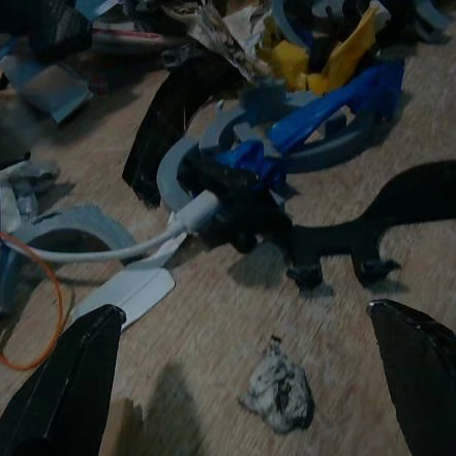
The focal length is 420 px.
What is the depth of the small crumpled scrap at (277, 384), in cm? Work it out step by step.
Real span ≈ 2.0 cm
Edges: (252, 372), (313, 403)
Span in the image = √((313 - 252)² + (403 - 372)²) = 68 px
Distance = focal length · real span / span in the image = 420 · 2.0 / 68 = 12.4 cm
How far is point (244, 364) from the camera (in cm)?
13.6
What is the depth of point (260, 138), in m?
0.196
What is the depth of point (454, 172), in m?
0.161
